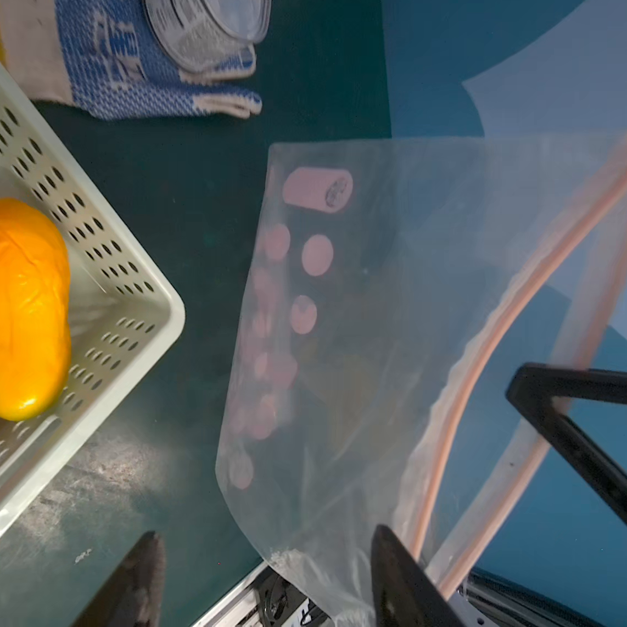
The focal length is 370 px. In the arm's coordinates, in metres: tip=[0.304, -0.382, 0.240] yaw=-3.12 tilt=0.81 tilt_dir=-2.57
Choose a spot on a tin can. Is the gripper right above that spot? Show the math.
Tin can: at (208, 14)
Going straight down, the gripper lands at: (92, 409)
Offset right in the image ≈ 0.081 m
Offset up in the image ≈ 0.228 m
Image right, in the arm's axes = (cos(yaw), sin(yaw)) = (cos(-3.12), sin(-3.12)) = (-1.000, -0.022)
Image up, in the arm's axes = (-sin(yaw), cos(yaw)) = (0.022, -1.000)
Move = offset right × image right + offset up × image up = 0.081 × (-1.000, -0.022) + 0.228 × (0.022, -1.000) = (-0.076, -0.230) m
Target = tip + move = (0.304, -0.382) + (-0.076, -0.230) = (0.228, -0.612) m
Length of the move = √((-0.076)² + (-0.230)²) = 0.242 m
Lined up (within 0.02 m)? 0.242 ≥ 0.02, so no
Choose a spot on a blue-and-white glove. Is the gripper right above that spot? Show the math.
Blue-and-white glove: at (123, 54)
Going straight down, the gripper lands at: (92, 409)
Offset right in the image ≈ 0.047 m
Offset up in the image ≈ 0.218 m
Image right, in the arm's axes = (cos(yaw), sin(yaw)) = (cos(-3.12), sin(-3.12)) = (-1.000, -0.022)
Image up, in the arm's axes = (-sin(yaw), cos(yaw)) = (0.022, -1.000)
Move = offset right × image right + offset up × image up = 0.047 × (-1.000, -0.022) + 0.218 × (0.022, -1.000) = (-0.042, -0.219) m
Target = tip + move = (0.304, -0.382) + (-0.042, -0.219) = (0.262, -0.601) m
Length of the move = √((-0.042)² + (-0.219)²) = 0.223 m
Lined up (within 0.02 m)? 0.223 ≥ 0.02, so no
